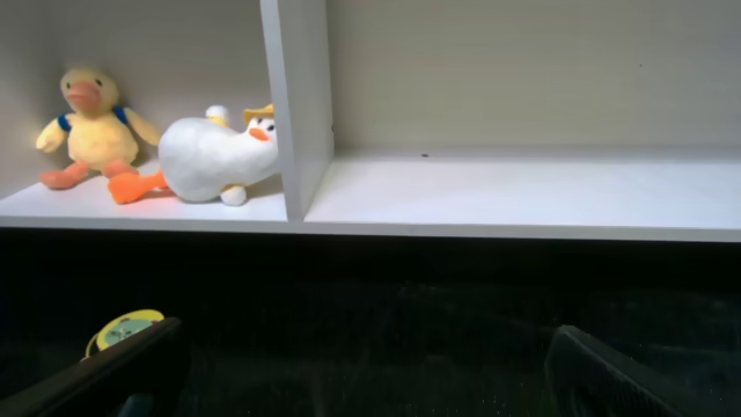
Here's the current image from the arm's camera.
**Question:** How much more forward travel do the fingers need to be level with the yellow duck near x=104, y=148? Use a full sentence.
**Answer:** For the fingertips to be even with the yellow duck near x=104, y=148, the arm must advance 308 millimetres.

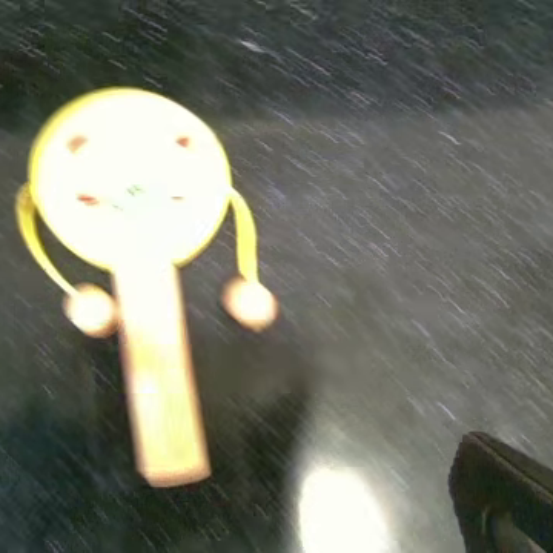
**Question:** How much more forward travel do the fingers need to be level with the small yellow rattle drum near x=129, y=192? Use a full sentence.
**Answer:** For the fingertips to be even with the small yellow rattle drum near x=129, y=192, the arm must advance 48 millimetres.

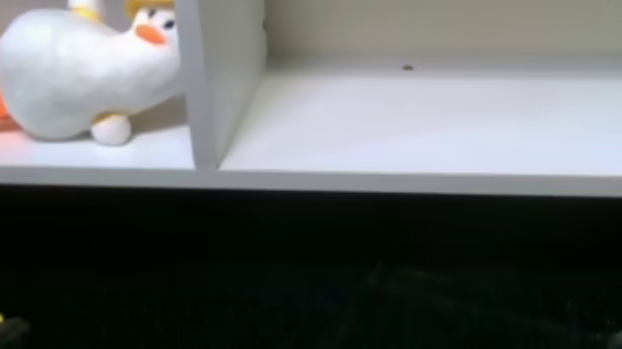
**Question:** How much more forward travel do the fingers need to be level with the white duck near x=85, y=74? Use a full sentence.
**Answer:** For the fingertips to be even with the white duck near x=85, y=74, the arm must advance 240 millimetres.

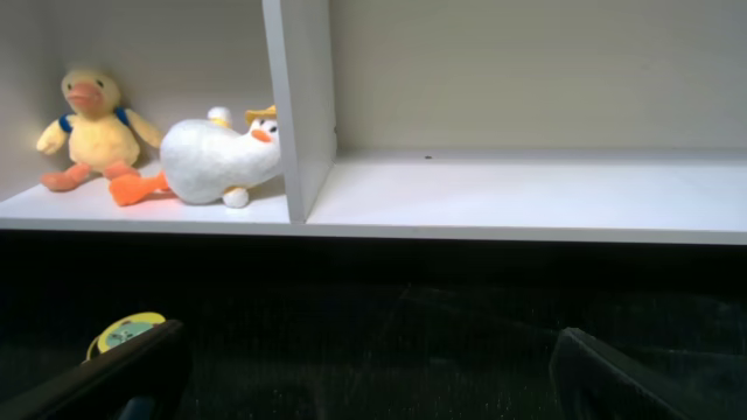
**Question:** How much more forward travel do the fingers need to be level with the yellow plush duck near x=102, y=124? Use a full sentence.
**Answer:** For the fingertips to be even with the yellow plush duck near x=102, y=124, the arm must advance 321 millimetres.

